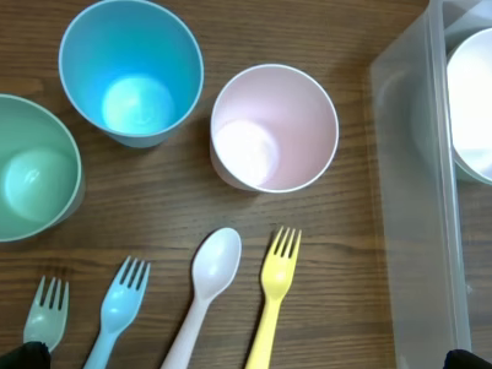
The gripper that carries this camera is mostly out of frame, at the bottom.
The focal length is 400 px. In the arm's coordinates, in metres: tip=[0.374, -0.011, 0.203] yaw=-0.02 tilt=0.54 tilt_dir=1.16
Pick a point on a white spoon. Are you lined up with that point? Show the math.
White spoon: pixel (215, 265)
Spot straight below the gripper: (185, 276)
Offset right in the image ≈ 0.022 m
Offset up in the image ≈ 0.009 m
Image right, in the arm's axes = (cos(yaw), sin(yaw)) = (cos(-0.02), sin(-0.02)) = (1.000, -0.020)
Image up, in the arm's axes = (-sin(yaw), cos(yaw)) = (0.020, 1.000)
Move = offset right * image right + offset up * image up = 0.022 * (1.000, -0.020) + 0.009 * (0.020, 1.000) = (0.022, 0.009) m
Target = tip + move = (0.374, -0.011) + (0.022, 0.009) = (0.396, -0.002) m
Length of the move = sqrt(0.022^2 + 0.009^2) = 0.024 m
Lined up (within 0.02 m)? 0.024 >= 0.02, so no
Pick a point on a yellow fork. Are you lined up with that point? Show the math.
Yellow fork: pixel (284, 251)
Spot straight below the gripper: (185, 276)
Offset right in the image ≈ 0.078 m
Offset up in the image ≈ 0.019 m
Image right, in the arm's axes = (cos(yaw), sin(yaw)) = (cos(-0.02), sin(-0.02)) = (1.000, -0.020)
Image up, in the arm's axes = (-sin(yaw), cos(yaw)) = (0.020, 1.000)
Move = offset right * image right + offset up * image up = 0.078 * (1.000, -0.020) + 0.019 * (0.020, 1.000) = (0.078, 0.017) m
Target = tip + move = (0.374, -0.011) + (0.078, 0.017) = (0.452, 0.006) m
Length of the move = sqrt(0.078^2 + 0.017^2) = 0.080 m
Lined up (within 0.02 m)? 0.080 >= 0.02, so no
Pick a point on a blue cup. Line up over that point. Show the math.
Blue cup: pixel (130, 59)
Spot straight below the gripper: (185, 276)
Offset right in the image ≈ -0.040 m
Offset up in the image ≈ 0.151 m
Image right, in the arm's axes = (cos(yaw), sin(yaw)) = (cos(-0.02), sin(-0.02)) = (1.000, -0.020)
Image up, in the arm's axes = (-sin(yaw), cos(yaw)) = (0.020, 1.000)
Move = offset right * image right + offset up * image up = -0.040 * (1.000, -0.020) + 0.151 * (0.020, 1.000) = (-0.037, 0.152) m
Target = tip + move = (0.374, -0.011) + (-0.037, 0.152) = (0.337, 0.141) m
Length of the move = sqrt((-0.037)^2 + 0.152^2) = 0.156 m
Lined up before the move (within 0.02 m)? 0.156 >= 0.02, so no
